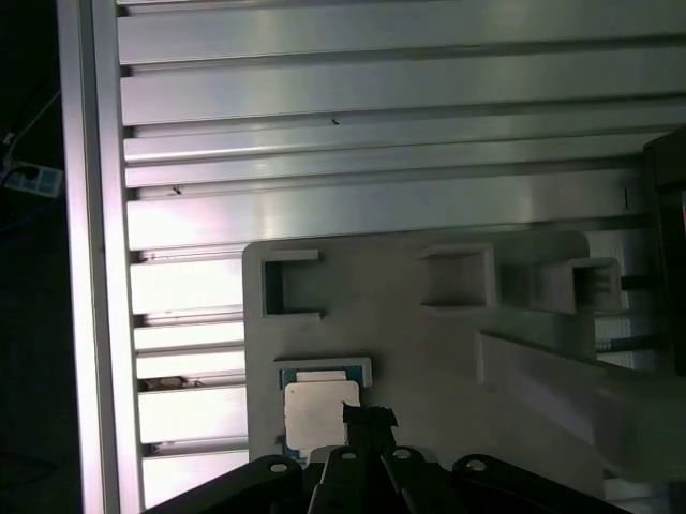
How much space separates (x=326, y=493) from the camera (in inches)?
3.76

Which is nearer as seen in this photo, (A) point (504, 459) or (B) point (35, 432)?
(A) point (504, 459)

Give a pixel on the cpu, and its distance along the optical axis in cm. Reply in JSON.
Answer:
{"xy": [315, 412], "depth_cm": 24.1}

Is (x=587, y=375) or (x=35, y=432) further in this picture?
(x=35, y=432)

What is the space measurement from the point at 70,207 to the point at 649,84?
0.381m

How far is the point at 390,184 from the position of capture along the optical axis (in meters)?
0.269

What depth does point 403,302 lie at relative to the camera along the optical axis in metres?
0.260

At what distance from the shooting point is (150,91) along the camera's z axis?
267mm

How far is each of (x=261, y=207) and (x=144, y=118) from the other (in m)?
0.094

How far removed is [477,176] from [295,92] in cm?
12.8

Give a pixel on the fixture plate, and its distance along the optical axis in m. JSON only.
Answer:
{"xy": [407, 353], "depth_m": 0.259}

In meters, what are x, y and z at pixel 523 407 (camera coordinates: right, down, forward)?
(0.113, 0.089, 0.261)

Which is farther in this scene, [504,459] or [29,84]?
[29,84]

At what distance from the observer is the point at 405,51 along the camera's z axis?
275 millimetres

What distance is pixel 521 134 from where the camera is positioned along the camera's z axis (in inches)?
10.78

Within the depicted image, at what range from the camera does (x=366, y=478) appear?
104mm

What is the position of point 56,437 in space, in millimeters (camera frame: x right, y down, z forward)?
(-701, 429, 1032)

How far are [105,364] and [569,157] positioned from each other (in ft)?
1.059

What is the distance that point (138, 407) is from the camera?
0.261 m
